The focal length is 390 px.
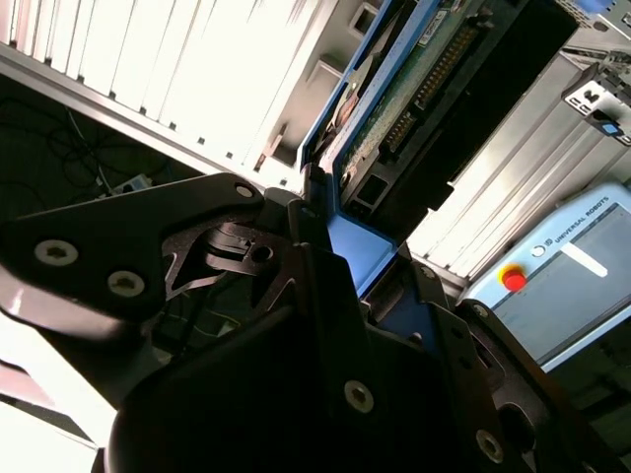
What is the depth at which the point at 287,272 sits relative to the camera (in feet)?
0.322

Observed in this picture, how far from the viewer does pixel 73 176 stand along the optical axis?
144.4 centimetres

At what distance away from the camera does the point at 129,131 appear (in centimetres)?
50.3

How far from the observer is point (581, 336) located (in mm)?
615

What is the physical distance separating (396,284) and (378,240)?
1.6 centimetres

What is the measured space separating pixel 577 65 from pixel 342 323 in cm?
51.7

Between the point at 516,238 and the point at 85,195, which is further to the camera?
the point at 85,195

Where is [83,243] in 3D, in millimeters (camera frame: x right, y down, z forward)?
(-42, 2, 71)

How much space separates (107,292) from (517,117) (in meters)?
0.525

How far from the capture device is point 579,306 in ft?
1.916

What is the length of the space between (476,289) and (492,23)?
1.717ft

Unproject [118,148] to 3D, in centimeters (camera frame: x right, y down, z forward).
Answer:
(-70.1, -31.0, 138.9)

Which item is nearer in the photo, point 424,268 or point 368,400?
point 368,400

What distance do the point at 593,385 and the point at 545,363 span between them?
175.2 cm

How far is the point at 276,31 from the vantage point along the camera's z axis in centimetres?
43.9

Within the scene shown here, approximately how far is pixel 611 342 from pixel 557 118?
1816mm

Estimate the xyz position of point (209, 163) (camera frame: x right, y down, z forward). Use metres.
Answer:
(-0.141, -0.096, 0.523)

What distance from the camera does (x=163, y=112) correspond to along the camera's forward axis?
0.490m

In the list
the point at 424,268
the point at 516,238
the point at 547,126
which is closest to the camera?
the point at 424,268

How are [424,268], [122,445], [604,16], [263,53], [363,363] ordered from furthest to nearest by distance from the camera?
[263,53] > [604,16] > [424,268] > [363,363] > [122,445]

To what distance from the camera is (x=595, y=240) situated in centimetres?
52.3

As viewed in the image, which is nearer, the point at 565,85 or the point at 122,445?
the point at 122,445

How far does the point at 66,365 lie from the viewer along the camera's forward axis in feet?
0.207
